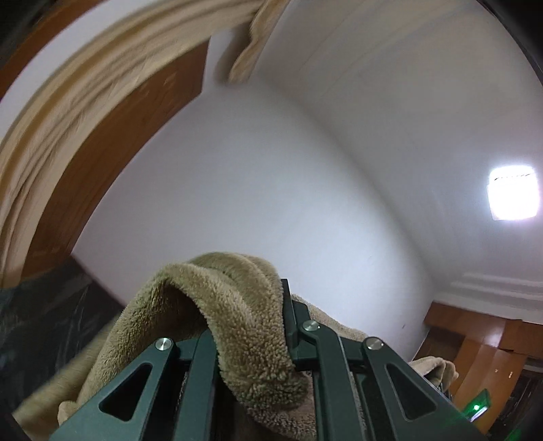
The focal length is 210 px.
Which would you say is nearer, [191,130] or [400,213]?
[191,130]

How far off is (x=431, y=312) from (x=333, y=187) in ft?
9.974

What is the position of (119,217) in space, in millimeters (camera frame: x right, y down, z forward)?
(-1233, -89, 1370)

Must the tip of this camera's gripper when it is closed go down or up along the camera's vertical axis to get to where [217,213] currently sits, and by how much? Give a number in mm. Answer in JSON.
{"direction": "up", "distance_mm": 154}

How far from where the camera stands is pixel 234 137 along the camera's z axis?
1.660 m

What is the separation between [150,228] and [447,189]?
2.686 metres

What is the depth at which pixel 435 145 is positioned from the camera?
1.218m

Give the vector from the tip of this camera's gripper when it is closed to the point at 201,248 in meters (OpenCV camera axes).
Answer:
(-0.546, 0.122, 1.439)

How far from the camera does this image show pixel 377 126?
1.508 meters

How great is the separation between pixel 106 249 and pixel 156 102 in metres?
1.211

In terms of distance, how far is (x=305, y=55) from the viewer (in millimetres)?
1292

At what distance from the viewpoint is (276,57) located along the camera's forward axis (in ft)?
4.754

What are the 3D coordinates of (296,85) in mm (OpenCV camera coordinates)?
(251, -1382, 1661)

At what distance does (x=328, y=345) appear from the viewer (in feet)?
0.219

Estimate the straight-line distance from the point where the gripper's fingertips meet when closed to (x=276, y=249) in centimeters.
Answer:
162.5

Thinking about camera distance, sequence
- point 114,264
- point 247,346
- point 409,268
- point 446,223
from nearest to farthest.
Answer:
point 247,346
point 114,264
point 446,223
point 409,268

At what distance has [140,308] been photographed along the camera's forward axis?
0.083 m

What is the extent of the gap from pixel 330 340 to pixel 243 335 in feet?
0.107

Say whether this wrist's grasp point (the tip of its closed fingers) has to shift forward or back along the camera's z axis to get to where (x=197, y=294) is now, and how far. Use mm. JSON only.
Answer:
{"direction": "back", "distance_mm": 52}

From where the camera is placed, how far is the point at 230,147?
1652 mm

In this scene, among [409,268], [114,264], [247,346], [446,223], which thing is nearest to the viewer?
[247,346]

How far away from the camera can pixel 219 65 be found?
143.4cm

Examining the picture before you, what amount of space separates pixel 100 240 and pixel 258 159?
1.541 meters

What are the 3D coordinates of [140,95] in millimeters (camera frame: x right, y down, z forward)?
(-787, -804, 880)

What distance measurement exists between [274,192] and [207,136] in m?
0.761

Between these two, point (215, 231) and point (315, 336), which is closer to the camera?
point (315, 336)

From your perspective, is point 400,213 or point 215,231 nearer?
point 215,231
